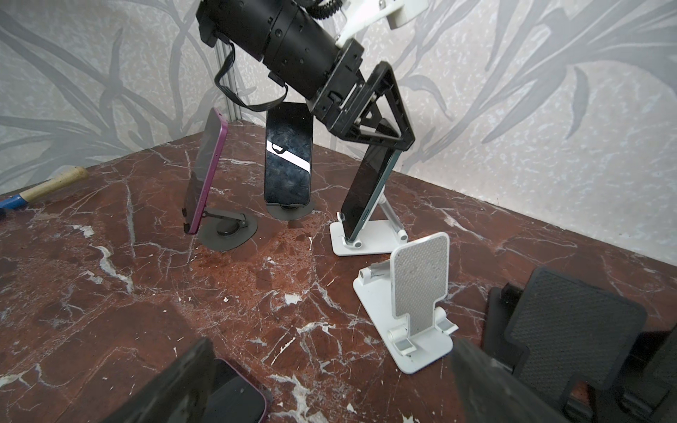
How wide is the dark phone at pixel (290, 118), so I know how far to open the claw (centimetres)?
My estimate is 7.0 centimeters.
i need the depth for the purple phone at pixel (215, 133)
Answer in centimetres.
Estimated at 27.9 centimeters.
